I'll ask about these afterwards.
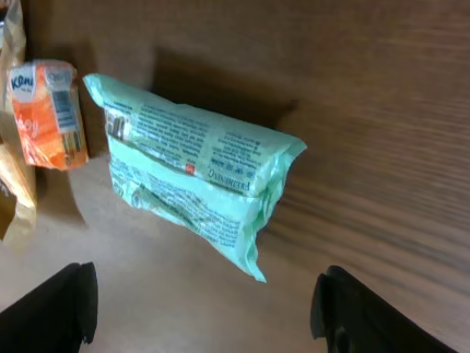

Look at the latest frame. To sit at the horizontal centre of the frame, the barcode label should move right.
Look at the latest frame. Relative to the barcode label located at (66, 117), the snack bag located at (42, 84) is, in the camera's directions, 14 millimetres left, 21 millimetres up and 7 millimetres back.
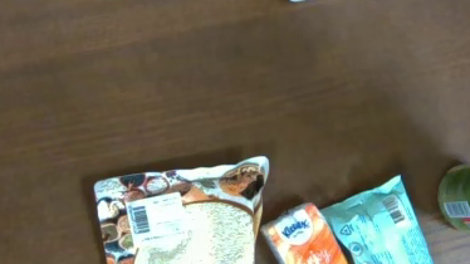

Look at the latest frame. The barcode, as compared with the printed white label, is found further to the right in the image.
